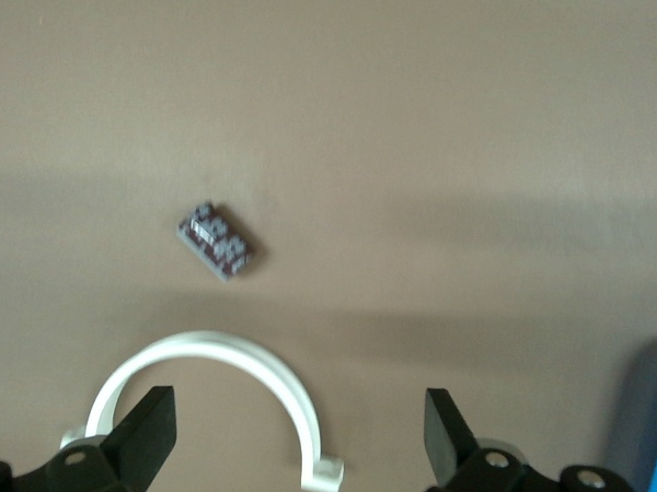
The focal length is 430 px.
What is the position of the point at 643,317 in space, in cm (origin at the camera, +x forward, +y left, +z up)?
(28.0, -20.9, -4.8)

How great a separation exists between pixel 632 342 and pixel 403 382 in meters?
0.155

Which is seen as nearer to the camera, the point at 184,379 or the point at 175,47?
the point at 175,47

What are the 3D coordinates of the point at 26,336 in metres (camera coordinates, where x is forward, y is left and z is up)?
(0.310, 0.224, -0.067)

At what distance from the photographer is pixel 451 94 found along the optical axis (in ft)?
0.897

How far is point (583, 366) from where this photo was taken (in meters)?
0.286

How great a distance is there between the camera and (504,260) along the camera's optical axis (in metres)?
0.282

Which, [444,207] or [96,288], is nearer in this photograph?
[444,207]

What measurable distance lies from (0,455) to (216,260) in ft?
0.799

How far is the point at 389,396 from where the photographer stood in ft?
0.974

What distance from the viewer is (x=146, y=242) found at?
0.297m

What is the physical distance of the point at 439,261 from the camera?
28.5 cm

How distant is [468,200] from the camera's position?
28.0 centimetres

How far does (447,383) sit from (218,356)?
0.157m

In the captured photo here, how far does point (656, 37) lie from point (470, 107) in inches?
4.63

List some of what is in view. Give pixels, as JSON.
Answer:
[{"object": "white half ring", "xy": [210, 346]}]

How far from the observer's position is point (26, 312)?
1.010 ft
